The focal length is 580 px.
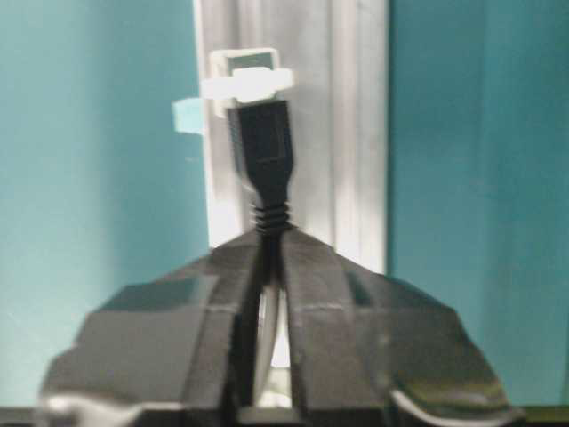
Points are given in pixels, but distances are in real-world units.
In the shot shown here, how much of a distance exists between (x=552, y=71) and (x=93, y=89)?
0.166 m

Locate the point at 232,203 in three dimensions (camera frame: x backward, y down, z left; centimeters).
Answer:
(-19.2, -0.6, 1.6)

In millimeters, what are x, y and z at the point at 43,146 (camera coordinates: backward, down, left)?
(-208, -27, 86)

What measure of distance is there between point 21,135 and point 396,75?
136 mm

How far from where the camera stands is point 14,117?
20.4 centimetres

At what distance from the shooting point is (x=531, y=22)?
0.206 meters

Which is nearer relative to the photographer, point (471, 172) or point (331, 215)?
point (331, 215)

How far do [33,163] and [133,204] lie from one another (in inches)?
1.51

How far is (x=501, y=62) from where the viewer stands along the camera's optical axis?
0.687ft

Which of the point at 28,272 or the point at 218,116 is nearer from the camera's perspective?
the point at 218,116

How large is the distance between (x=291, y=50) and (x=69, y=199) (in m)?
0.098

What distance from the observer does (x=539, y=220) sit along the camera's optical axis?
227 millimetres

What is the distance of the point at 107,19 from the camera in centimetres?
19.7

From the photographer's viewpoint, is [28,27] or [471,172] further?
[471,172]

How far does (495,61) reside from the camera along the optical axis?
20.9 centimetres

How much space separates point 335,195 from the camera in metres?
0.193

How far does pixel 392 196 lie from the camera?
22.0 cm

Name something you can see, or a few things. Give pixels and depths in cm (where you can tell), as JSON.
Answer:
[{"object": "USB cable", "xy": [268, 160]}, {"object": "rail", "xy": [356, 133], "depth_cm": 18.8}, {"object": "white ring", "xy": [250, 80]}]
